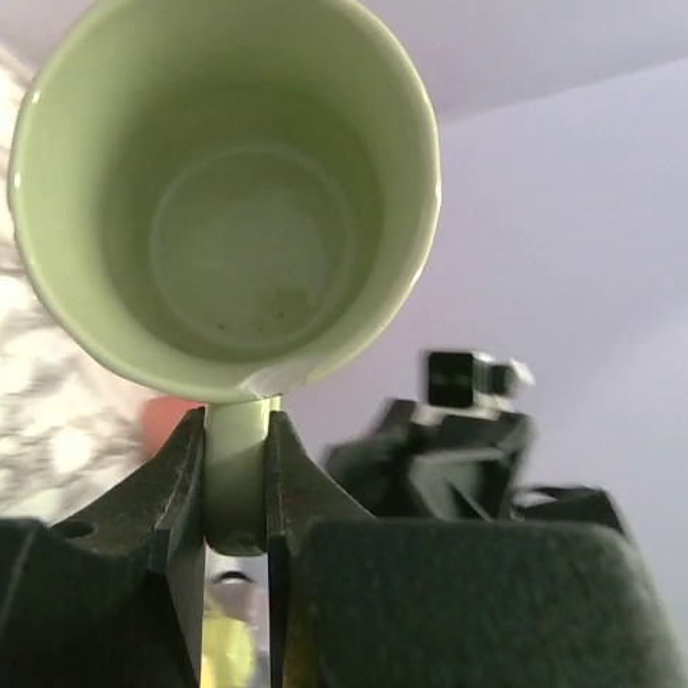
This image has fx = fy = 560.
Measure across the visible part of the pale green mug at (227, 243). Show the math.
Actual span ~ 8.7 cm
Edges: (18, 123), (380, 330)
Span in pixels = sqrt((380 - 18)**2 + (330 - 123)**2) = 417 px
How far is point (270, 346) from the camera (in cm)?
15.6
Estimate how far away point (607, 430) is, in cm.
77.8
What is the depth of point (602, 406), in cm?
78.1
